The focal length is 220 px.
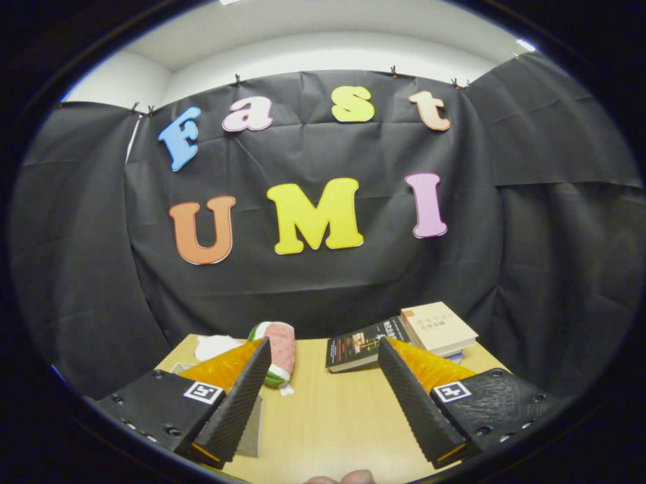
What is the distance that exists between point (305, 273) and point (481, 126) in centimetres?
124.6

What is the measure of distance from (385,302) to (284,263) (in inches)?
18.53

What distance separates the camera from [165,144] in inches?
30.97

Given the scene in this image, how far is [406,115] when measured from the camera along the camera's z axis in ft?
2.559

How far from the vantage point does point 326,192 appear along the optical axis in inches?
32.72

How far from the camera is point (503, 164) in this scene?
2.317 ft

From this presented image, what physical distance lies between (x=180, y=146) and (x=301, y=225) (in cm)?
78.0

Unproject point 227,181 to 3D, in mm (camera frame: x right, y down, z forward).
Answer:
(-408, -295, 831)

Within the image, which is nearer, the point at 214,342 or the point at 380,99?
the point at 214,342

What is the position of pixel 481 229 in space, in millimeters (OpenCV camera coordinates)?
(754, -73, 833)

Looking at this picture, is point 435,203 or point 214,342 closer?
point 214,342

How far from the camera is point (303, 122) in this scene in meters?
0.785

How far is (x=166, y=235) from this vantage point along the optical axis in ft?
2.752

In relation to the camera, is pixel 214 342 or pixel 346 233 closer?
pixel 214 342

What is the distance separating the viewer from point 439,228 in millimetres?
841

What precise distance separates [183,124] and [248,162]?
0.524 meters

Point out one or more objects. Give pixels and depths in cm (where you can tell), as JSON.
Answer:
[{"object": "pale book", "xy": [439, 327], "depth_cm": 53.2}, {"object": "watermelon-slice toy", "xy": [279, 350], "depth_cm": 54.2}, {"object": "wooden table", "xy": [333, 417]}, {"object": "dark book", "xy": [359, 346], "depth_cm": 59.2}]

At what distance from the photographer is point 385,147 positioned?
80.9cm
